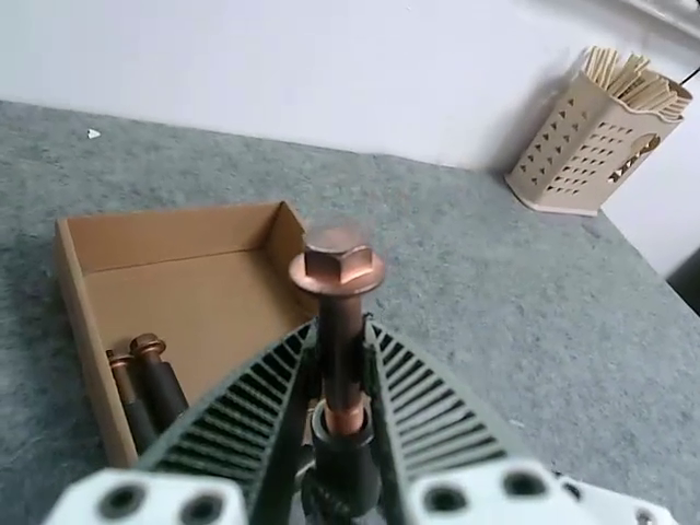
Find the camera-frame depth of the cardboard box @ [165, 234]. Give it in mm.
324 millimetres
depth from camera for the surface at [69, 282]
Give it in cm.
25.8 centimetres
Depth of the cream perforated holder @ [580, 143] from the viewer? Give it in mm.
576 millimetres
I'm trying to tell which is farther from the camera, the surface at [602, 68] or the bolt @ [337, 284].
the surface at [602, 68]
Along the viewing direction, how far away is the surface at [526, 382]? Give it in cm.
40.6 centimetres
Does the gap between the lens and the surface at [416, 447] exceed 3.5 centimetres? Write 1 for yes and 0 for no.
1
